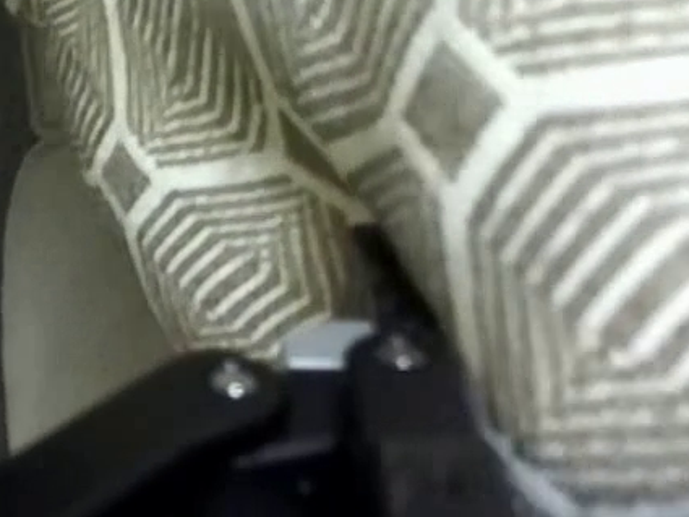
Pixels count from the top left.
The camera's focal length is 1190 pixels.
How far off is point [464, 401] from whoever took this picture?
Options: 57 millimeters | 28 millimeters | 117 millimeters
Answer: 117 millimeters
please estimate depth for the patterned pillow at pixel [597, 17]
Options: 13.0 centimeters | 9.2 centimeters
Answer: 13.0 centimeters
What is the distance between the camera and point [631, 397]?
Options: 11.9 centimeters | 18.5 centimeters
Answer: 11.9 centimeters
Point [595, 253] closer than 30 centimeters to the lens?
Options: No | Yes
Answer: Yes
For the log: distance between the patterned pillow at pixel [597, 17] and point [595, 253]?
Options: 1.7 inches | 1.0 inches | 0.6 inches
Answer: 1.0 inches
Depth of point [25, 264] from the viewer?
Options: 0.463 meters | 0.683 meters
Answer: 0.463 meters
